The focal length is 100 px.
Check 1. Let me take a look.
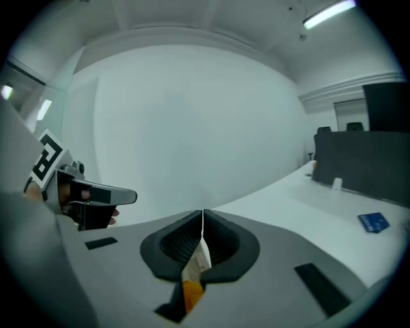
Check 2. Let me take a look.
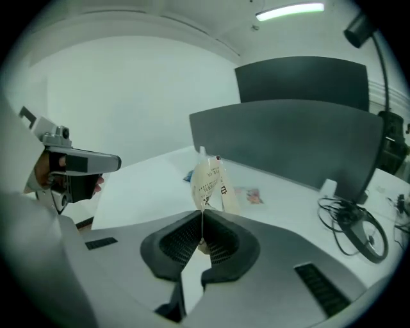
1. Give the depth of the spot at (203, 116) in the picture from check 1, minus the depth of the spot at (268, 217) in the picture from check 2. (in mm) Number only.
405
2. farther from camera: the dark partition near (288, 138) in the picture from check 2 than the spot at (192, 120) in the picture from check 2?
no
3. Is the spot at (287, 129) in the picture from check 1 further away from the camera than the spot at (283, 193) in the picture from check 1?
yes
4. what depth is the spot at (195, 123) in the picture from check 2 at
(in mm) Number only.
551
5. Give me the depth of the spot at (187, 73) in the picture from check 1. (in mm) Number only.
532
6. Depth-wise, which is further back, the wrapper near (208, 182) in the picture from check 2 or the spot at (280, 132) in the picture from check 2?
spot at (280, 132) in the picture from check 2
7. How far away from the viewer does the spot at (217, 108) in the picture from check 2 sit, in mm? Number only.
391
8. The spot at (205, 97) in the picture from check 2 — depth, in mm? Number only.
840
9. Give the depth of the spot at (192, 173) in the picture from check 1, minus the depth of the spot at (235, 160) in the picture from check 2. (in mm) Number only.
212
